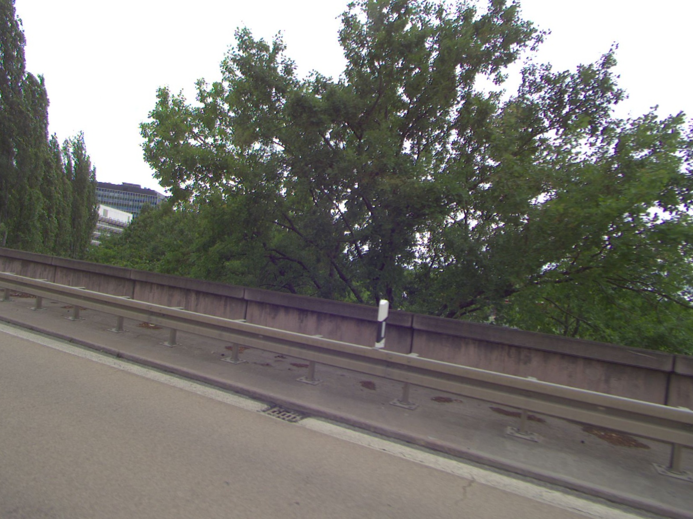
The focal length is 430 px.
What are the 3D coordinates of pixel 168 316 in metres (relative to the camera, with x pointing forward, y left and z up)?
(6.52, 2.78, -0.86)

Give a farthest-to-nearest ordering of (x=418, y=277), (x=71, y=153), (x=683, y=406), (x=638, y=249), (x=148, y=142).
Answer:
(x=71, y=153) → (x=418, y=277) → (x=148, y=142) → (x=638, y=249) → (x=683, y=406)

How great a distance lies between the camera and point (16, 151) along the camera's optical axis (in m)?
25.4

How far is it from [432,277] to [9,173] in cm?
2326

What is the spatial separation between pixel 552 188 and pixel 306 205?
9935 millimetres

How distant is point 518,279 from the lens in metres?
6.01

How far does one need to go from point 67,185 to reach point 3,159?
25.1 metres

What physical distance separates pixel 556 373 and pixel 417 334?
180cm

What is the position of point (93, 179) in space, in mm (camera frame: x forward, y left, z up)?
(65085, 39610, 12023)

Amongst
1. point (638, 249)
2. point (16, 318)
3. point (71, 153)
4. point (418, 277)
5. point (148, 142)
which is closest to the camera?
point (638, 249)

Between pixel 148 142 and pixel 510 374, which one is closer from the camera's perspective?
pixel 510 374

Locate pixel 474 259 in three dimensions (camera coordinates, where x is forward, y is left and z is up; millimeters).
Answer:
(7372, -2152, 2)

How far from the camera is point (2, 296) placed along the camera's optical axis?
9.77 meters

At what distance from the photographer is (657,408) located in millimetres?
5106

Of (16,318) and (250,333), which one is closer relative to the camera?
(250,333)

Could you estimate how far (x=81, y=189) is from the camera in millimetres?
53154

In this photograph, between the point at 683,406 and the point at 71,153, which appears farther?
the point at 71,153

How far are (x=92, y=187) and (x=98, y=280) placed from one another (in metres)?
63.8

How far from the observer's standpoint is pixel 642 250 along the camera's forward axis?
228 inches

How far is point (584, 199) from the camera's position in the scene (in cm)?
653

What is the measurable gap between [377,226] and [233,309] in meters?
3.03

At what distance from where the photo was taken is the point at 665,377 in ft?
16.8

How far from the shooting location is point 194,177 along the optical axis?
33.6ft
